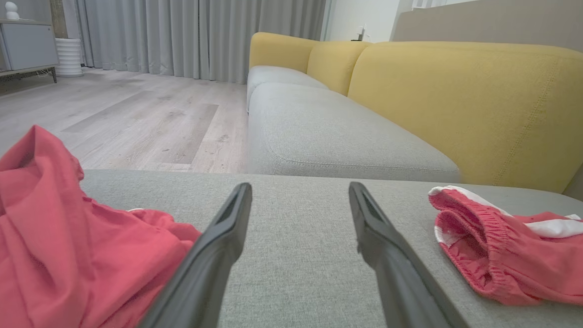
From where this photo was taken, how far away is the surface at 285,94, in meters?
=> 1.087
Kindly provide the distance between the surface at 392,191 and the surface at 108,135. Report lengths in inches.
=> 59.8
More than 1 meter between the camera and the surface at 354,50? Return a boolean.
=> True
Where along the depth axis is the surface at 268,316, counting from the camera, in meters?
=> 0.167
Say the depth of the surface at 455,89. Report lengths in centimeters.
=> 75.0
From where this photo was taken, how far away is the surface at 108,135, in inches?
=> 52.7
